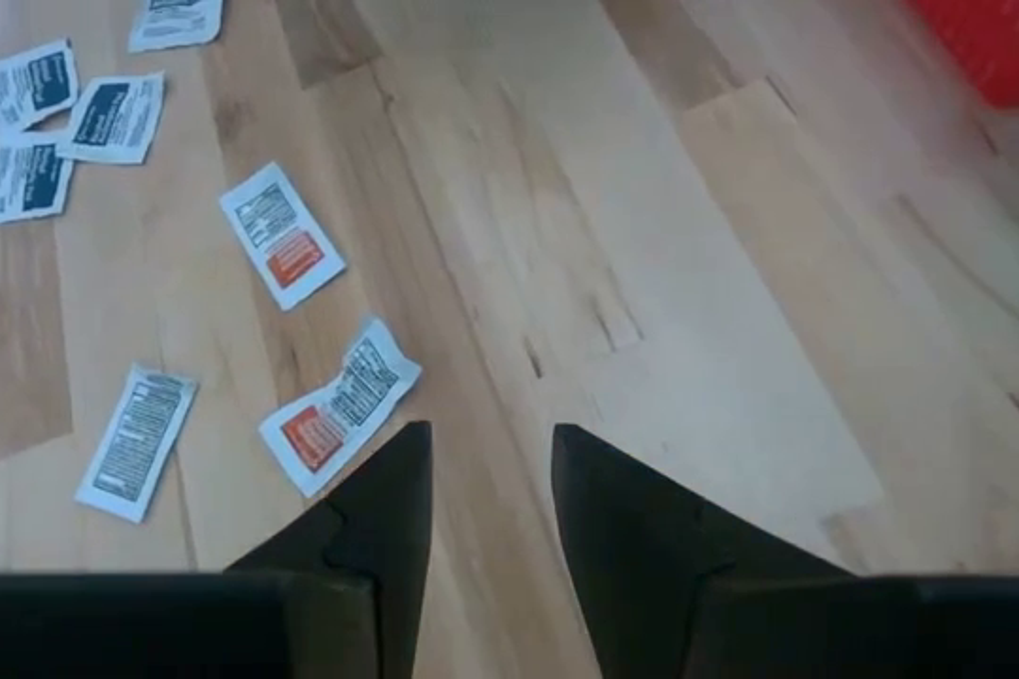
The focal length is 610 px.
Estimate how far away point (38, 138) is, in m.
0.302
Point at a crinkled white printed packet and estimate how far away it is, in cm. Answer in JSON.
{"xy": [121, 478], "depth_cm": 23.3}
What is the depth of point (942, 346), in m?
0.186
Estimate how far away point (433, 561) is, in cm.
20.0
